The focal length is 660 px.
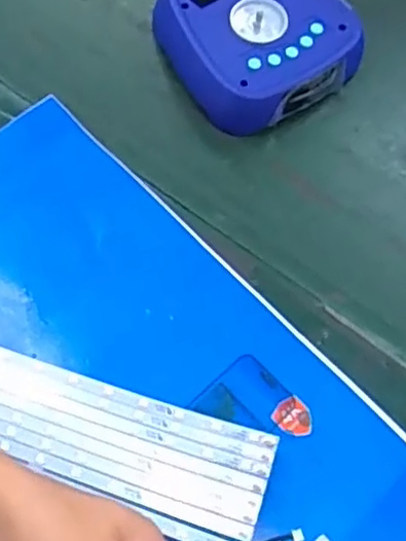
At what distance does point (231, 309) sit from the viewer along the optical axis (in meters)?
0.522

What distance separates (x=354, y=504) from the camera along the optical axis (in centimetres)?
47.7

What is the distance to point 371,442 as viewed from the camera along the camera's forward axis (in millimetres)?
493

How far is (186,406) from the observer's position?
49.1 cm

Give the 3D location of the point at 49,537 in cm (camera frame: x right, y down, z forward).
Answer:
(-7.0, 12.1, 29.4)

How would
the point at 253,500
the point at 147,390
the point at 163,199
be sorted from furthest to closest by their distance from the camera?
the point at 163,199 → the point at 147,390 → the point at 253,500

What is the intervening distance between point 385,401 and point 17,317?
0.289 meters

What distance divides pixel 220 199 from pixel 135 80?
14.6 cm

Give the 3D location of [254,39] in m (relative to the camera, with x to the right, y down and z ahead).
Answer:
(0.044, -0.202, 0.587)

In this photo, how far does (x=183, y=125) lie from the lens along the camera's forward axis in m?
0.588

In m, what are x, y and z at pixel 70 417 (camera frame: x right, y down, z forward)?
(-0.099, 0.109, 0.485)

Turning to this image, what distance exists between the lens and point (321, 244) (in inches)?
21.52

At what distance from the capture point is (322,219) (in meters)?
0.557

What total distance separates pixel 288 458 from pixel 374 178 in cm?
24.8

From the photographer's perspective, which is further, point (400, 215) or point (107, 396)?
point (400, 215)

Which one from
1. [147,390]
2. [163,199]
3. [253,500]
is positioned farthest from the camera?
[163,199]

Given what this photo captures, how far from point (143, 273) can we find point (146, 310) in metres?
0.030

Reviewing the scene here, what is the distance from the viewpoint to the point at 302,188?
569mm

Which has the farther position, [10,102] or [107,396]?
[10,102]

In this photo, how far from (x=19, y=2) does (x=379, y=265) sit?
433mm

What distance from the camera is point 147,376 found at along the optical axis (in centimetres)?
50.3

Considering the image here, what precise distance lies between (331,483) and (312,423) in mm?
44

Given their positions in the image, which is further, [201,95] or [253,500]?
[201,95]
